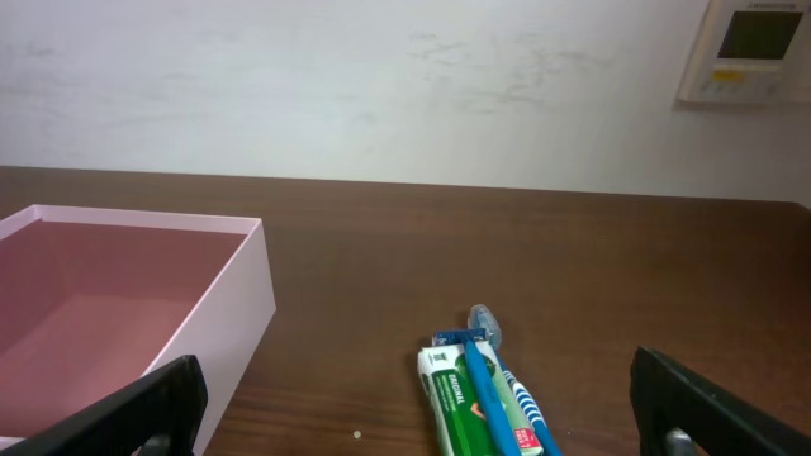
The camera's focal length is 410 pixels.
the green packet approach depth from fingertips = 12.2 cm.
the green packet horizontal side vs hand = Right.
